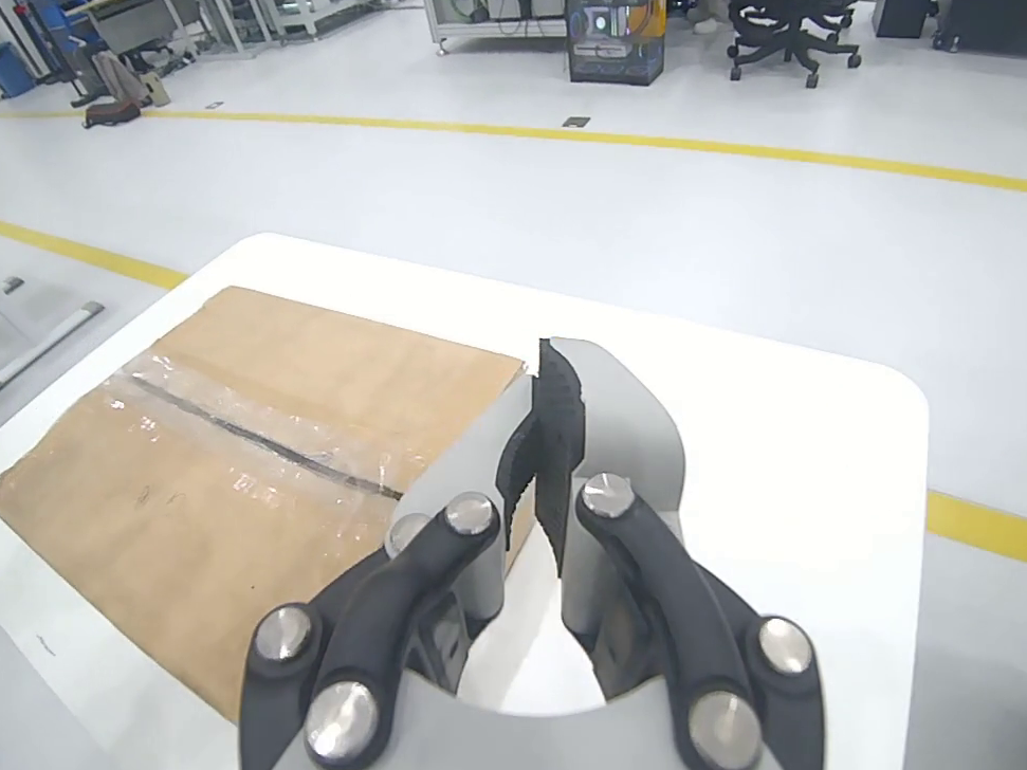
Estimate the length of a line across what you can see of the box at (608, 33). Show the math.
True size ≈ 51.3 cm
Edges: (568, 33), (664, 33)
Size in pixels = 664 - 568 = 96 px
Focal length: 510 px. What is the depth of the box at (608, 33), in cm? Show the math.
Distance from the camera = focal length · true size / size in pixels = 510 · 51.3 / 96 = 272.5 cm
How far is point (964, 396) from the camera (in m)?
1.172
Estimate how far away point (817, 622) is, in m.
0.356
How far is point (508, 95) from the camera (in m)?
2.770
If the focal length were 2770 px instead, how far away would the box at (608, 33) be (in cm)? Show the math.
Distance from the camera = focal length · true size / size in pixels = 2770 · 51.3 / 96 = 1480.2 cm
